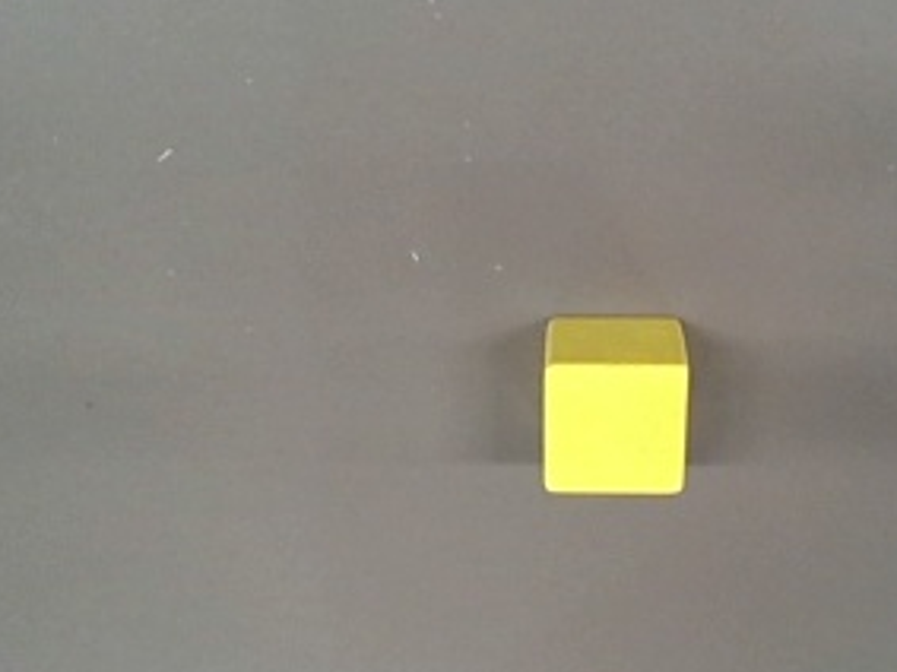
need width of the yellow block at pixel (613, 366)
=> 4.7 cm.
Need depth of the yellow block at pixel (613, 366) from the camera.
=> 41.5 cm.
